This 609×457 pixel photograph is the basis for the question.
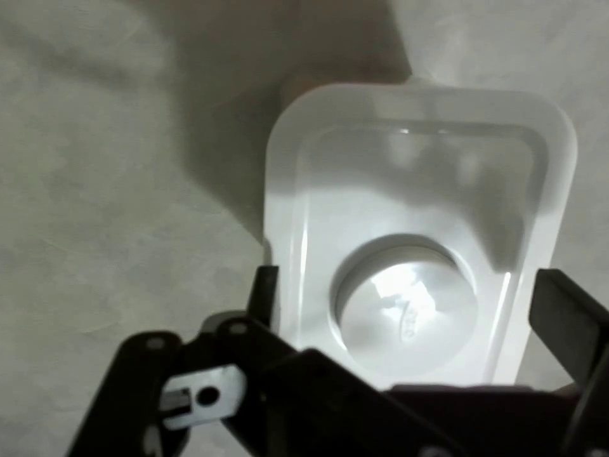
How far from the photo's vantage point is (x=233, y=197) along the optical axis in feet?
1.064

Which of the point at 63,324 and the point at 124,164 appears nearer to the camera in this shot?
the point at 124,164

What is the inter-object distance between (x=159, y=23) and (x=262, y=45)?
61mm

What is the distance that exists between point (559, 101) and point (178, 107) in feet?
0.826

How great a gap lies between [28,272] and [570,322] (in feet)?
1.131

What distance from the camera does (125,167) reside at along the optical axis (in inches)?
12.30

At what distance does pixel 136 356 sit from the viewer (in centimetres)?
10.3

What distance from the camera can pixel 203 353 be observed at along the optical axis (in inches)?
4.47

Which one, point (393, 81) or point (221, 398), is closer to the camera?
point (221, 398)

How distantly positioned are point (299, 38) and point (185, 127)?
91 mm

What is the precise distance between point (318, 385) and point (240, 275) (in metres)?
0.267

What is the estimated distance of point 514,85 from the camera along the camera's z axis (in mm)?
302

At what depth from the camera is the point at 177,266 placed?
34.4cm

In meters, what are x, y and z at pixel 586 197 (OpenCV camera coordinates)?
(0.209, -0.023, 0.337)

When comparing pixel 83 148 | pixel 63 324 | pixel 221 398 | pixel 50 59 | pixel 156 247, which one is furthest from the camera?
pixel 63 324

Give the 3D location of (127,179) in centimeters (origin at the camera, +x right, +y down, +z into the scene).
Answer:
(-11.8, -3.2, 31.6)

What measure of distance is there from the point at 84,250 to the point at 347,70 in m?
0.220

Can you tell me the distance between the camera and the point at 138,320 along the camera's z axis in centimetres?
36.2

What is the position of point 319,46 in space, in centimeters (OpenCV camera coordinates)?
(0.9, -11.2, 28.7)

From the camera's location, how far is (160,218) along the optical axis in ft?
1.077

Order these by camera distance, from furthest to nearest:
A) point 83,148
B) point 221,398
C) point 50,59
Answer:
point 83,148, point 50,59, point 221,398

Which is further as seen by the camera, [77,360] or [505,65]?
[77,360]

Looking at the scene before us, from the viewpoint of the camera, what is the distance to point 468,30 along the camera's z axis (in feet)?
0.942
